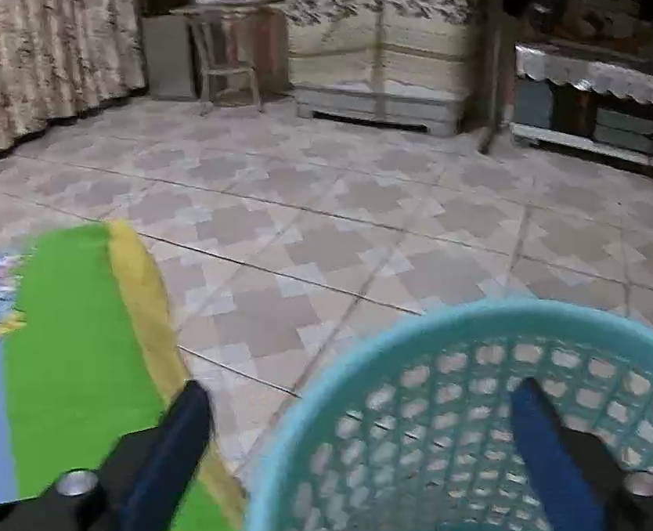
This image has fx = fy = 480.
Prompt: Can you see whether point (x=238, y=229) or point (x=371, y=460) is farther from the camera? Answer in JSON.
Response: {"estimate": "point (x=238, y=229)"}

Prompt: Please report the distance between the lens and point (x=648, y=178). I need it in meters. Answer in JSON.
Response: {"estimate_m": 1.55}

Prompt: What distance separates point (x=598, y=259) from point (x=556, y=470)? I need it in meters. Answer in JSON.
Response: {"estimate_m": 1.25}

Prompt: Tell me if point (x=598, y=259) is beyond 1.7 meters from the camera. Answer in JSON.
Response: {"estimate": false}

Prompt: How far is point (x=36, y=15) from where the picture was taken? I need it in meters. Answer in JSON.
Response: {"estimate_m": 1.93}

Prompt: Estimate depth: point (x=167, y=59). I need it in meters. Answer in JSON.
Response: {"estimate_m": 2.46}

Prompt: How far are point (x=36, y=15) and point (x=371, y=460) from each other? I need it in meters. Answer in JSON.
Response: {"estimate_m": 2.68}

